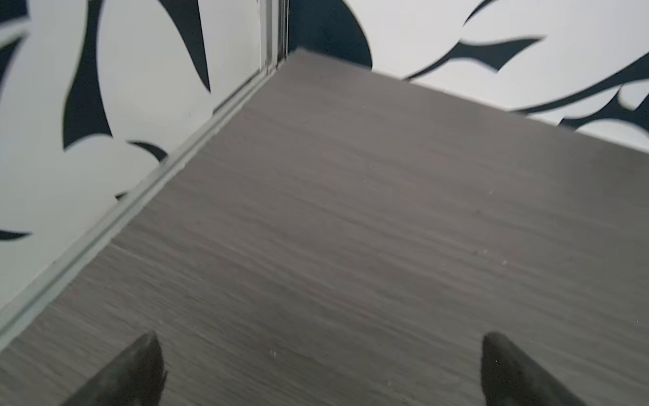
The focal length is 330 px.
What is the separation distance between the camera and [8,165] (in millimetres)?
221

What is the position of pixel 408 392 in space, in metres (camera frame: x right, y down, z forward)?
(0.047, 0.099, 0.199)

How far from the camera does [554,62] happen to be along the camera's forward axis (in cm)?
39.2

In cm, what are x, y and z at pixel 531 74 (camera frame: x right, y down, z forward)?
(26.1, -15.2, 40.8)

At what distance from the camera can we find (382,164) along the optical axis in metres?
0.322

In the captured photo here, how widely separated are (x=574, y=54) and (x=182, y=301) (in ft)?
1.564

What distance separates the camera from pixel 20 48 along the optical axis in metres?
0.202

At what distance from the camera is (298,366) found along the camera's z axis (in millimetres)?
201

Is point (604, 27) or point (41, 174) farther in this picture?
point (604, 27)

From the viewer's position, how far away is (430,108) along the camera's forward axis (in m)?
0.395

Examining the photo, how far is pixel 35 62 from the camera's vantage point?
215 mm

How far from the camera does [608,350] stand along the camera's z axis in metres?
0.231

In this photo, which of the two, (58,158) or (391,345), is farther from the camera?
(58,158)

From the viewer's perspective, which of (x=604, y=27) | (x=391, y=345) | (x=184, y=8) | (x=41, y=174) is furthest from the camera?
(x=604, y=27)

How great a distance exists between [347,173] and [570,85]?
31.6cm

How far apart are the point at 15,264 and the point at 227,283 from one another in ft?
0.518

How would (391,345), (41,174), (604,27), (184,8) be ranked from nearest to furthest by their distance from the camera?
1. (391,345)
2. (41,174)
3. (184,8)
4. (604,27)

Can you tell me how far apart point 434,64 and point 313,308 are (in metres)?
0.356

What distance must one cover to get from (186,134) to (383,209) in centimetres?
23.5

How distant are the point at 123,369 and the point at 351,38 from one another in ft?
1.487

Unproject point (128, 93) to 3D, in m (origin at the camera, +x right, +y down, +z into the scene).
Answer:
(-0.183, -0.096, 0.292)

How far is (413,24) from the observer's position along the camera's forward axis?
0.410m

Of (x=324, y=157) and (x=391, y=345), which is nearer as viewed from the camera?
(x=391, y=345)
